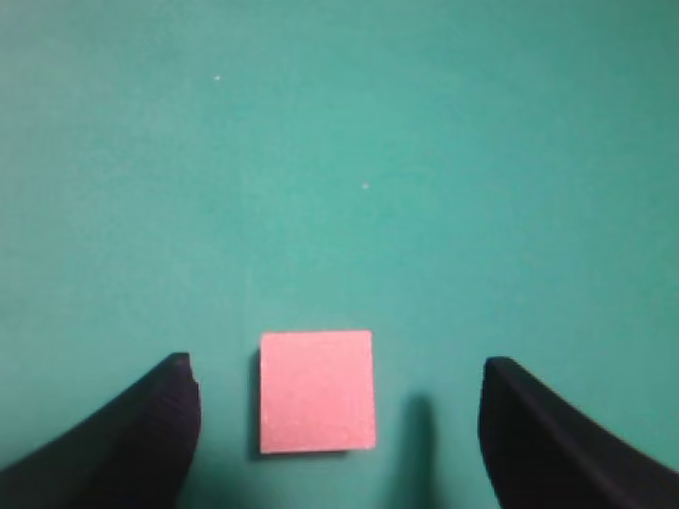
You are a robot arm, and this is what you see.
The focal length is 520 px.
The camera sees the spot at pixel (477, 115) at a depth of 20.0 centimetres.
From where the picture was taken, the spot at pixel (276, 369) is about 14.6 centimetres away.
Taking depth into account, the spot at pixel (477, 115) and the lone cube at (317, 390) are 12.1 centimetres apart.
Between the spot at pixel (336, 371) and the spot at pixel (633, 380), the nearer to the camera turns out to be the spot at pixel (336, 371).
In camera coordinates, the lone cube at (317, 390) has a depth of 14.5 centimetres.
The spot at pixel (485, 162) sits 19.6 centimetres from the camera.
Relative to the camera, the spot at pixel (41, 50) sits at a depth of 19.3 centimetres.
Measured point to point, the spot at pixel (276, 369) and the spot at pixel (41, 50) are 14.8 centimetres apart.
